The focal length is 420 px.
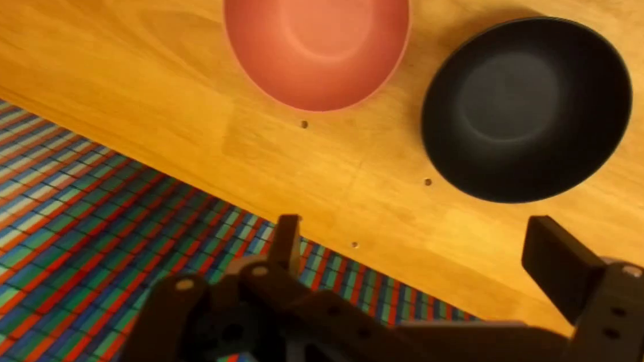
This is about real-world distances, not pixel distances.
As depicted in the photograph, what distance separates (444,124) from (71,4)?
0.441 meters

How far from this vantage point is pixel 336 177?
0.519m

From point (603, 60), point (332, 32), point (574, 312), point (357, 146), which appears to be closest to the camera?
point (574, 312)

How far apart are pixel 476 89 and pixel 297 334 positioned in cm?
39.2

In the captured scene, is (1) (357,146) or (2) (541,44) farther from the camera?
(1) (357,146)

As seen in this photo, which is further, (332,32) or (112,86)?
(112,86)

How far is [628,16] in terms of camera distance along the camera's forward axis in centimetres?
36.8

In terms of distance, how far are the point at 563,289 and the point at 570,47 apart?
31.9cm

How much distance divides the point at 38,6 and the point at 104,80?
0.104m

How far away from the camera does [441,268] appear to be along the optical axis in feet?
1.799

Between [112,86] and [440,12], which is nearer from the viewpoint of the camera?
[440,12]

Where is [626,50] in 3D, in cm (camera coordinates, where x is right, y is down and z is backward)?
(28.0, -12.0, -38.1)

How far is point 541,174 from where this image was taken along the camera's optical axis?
42.0 centimetres

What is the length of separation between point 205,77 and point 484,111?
0.316 m

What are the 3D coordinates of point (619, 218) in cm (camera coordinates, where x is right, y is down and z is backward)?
(33.2, 4.2, -45.9)

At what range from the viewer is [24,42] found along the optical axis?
53.0 cm

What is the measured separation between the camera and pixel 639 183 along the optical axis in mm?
436

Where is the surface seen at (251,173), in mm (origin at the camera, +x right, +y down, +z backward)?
(-91, -10, -545)

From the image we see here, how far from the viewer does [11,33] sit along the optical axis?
52.8 cm

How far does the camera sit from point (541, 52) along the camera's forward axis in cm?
39.3

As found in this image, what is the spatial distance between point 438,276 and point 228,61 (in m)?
0.379

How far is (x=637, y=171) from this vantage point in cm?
43.0

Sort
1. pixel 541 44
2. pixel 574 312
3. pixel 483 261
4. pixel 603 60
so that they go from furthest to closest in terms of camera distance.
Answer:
pixel 483 261
pixel 541 44
pixel 603 60
pixel 574 312
